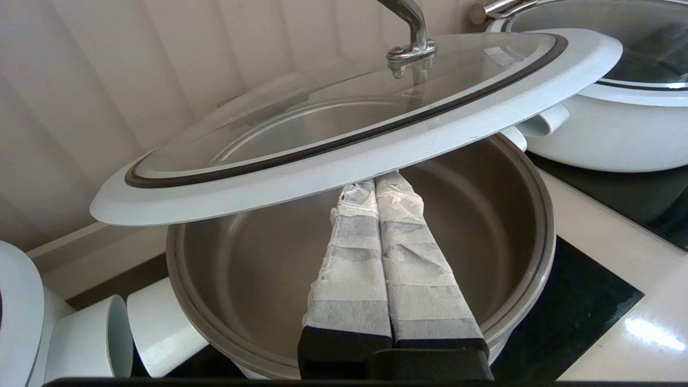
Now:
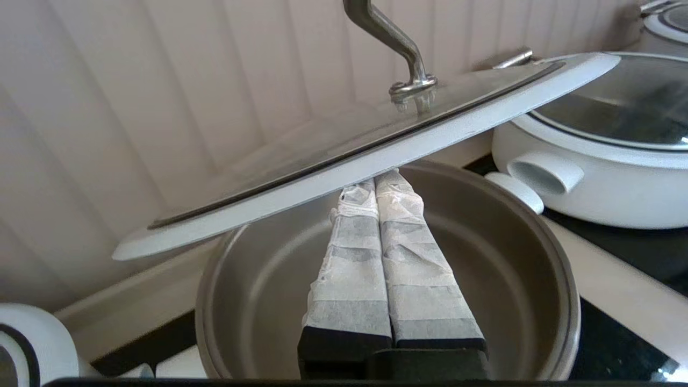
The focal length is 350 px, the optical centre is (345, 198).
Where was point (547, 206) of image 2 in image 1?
[528, 148]
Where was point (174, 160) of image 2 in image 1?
[144, 97]
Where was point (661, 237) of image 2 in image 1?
[640, 181]
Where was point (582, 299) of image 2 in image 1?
[558, 238]
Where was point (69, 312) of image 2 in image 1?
[41, 251]
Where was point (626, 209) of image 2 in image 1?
[609, 152]
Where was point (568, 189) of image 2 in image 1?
[552, 130]
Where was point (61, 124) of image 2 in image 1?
[11, 49]
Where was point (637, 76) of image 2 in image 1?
[632, 16]
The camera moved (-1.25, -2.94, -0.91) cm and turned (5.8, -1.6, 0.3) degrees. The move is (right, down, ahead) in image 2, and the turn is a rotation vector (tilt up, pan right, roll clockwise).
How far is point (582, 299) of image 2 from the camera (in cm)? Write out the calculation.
Same point in image 1: (558, 238)
Lens distortion: small
With the camera's turn undone = (558, 238) rotated by (-5.8, 1.6, -0.3) degrees = (576, 274)
Parallax in y = 274 - 299 = -25 px
Pixels from centre = 274 - 198 = 76 px
Depth = (focal length × move down - pixels from centre × move ahead) / parallax = (350 × (-2.94) - 76 × (-0.91)) / (-25) = (-1029 - (-69.16)) / (-25) = -959.84 / (-25) = 38.4 cm
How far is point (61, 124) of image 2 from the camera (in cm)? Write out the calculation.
Same point in image 1: (11, 49)
Lens distortion: small
With the camera's turn undone = (11, 49) rotated by (-5.8, 1.6, -0.3) degrees = (40, 94)
Parallax in y = 94 - 124 = -30 px
Pixels from centre = 94 - 198 = -104 px
Depth = (focal length × move down - pixels from centre × move ahead) / parallax = (350 × (-2.94) - (-104) × (-0.91)) / (-30) = (-1029 - 94.64) / (-30) = -1123.64 / (-30) = 37.5 cm
